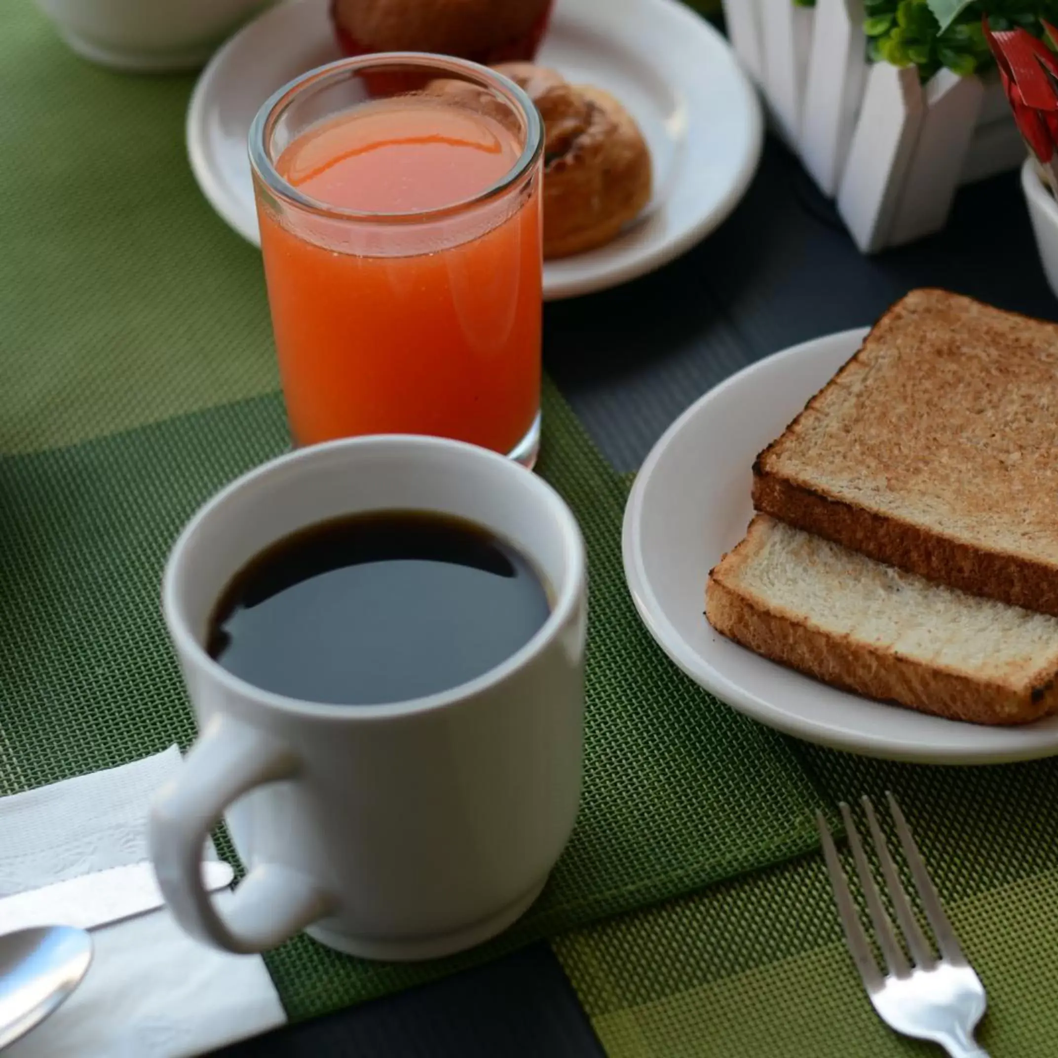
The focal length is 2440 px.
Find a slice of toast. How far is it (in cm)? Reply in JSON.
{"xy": [1005, 459], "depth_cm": 63.0}
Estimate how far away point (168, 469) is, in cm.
65.0
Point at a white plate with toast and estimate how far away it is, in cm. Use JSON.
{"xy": [826, 715], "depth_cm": 57.4}
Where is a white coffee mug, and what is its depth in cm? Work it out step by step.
Location: (376, 770)
Edge pixels: (336, 947), (430, 437)
Apparent size = √((430 − 336)² + (947 − 437)²) = 519 px
Real size ≈ 10.7 cm
Depth = focal length × real size ÷ apparent size = 2440 × 10.7 ÷ 519 = 50.3 cm
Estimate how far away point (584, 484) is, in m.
0.66
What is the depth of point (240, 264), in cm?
71.8
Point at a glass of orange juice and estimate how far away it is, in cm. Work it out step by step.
Location: (403, 250)
Edge pixels: (376, 55), (430, 431)
Apparent size = √((430 − 376)² + (431 − 55)²) = 380 px
Real size ≈ 9.6 cm
Depth = focal length × real size ÷ apparent size = 2440 × 9.6 ÷ 380 = 61.6 cm
